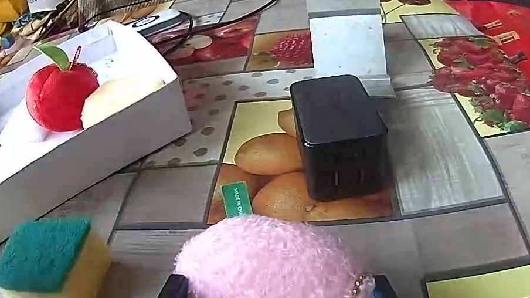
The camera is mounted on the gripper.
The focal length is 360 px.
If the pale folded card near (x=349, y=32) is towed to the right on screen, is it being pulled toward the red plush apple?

no

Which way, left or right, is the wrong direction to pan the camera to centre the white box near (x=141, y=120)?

right

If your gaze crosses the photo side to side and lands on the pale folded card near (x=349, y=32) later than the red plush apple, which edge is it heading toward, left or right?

right

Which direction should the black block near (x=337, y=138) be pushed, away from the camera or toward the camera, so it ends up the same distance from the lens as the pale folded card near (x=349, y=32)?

away from the camera

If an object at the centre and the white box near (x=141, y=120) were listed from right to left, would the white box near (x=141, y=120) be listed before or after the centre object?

after

